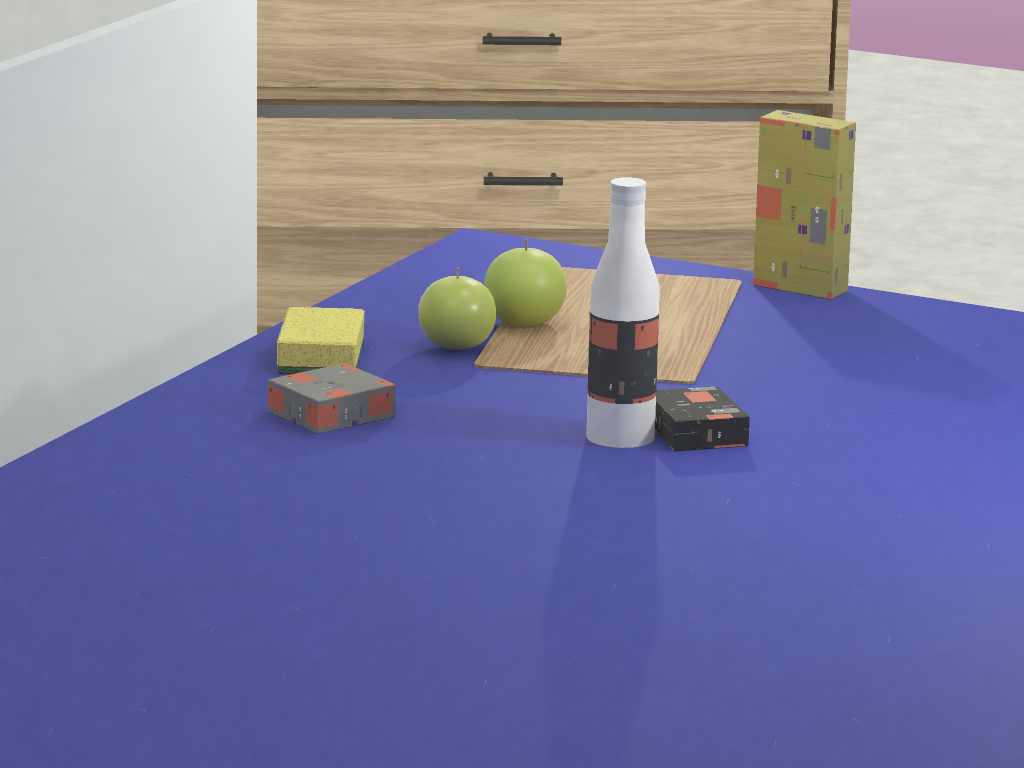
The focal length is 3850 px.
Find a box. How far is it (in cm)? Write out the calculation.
Location: (331, 398)
Edges: (268, 411), (394, 385)
Span in pixels = sqrt((394 - 268)**2 + (411 - 385)**2) = 129 px
True span ~ 11.5 cm
Distance from the camera = focal length * true span / span in pixels = 3850 * 11.5 / 129 = 343.2 cm
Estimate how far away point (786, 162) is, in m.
3.781
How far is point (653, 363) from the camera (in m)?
3.340
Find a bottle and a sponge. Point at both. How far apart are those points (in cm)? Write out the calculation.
Bottle: at (623, 328), depth ~ 331.4 cm
Sponge: at (319, 338), depth ~ 352.8 cm
Difference across the image ~ 27.3 cm
Depth difference = 352.8 - 331.4 = 21.4 cm
Distance = sqrt(difference across the image**2 + depth difference**2) = sqrt(27.3**2 + 21.4**2) = 34.7 cm
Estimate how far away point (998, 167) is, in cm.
746.1
